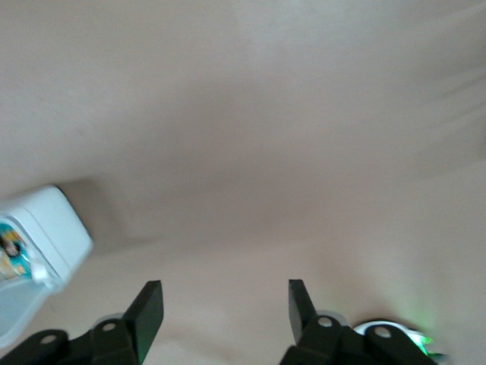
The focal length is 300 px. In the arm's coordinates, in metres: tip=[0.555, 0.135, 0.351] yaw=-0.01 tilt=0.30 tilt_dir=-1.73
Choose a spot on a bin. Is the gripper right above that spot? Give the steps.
Bin: pixel (47, 226)
Going straight down, the gripper lands at: (245, 135)
Gap right in the picture ~ -0.320 m
Gap up in the picture ~ -0.130 m
Picture right, in the arm's axes = (cos(yaw), sin(yaw)) = (cos(-0.01), sin(-0.01)) = (1.000, -0.010)
Picture up, in the arm's axes = (-sin(yaw), cos(yaw)) = (0.010, 1.000)
Move = gap right * picture right + gap up * picture up = -0.320 * (1.000, -0.010) + (-0.130) * (0.010, 1.000) = (-0.321, -0.127) m
New position = tip + move = (0.555, 0.135) + (-0.321, -0.127) = (0.234, 0.008) m
Distance to move = sqrt((-0.321)**2 + (-0.127)**2) = 0.345 m
Lined up (within 0.02 m)? 0.345 >= 0.02, so no
